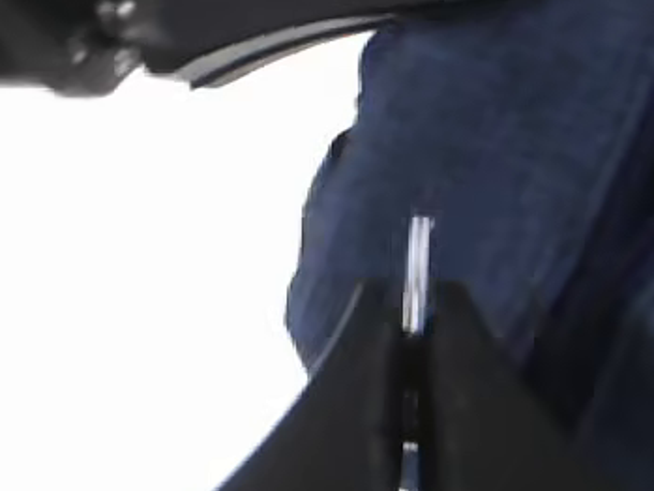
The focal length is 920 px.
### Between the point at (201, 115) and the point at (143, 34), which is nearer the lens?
The point at (143, 34)

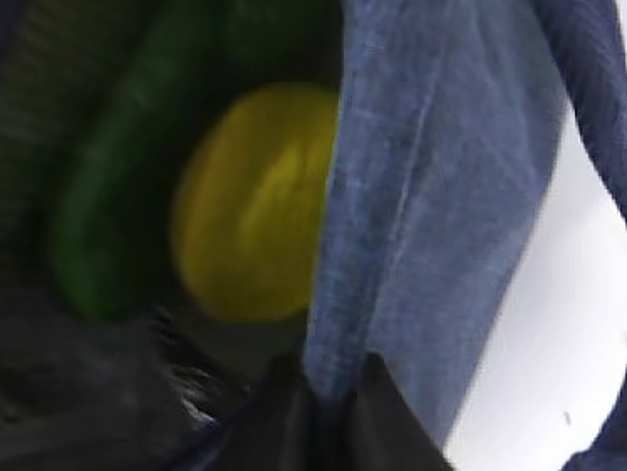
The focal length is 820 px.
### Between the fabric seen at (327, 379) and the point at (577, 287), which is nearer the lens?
The fabric seen at (327, 379)

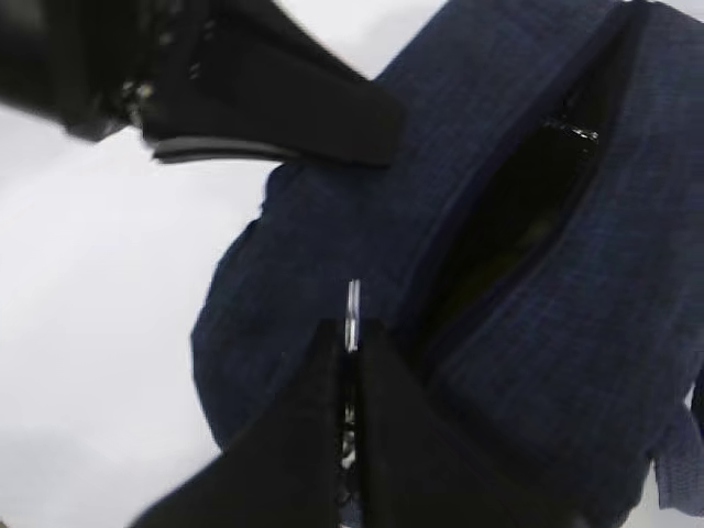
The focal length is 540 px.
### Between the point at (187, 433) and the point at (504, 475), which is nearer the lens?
The point at (504, 475)

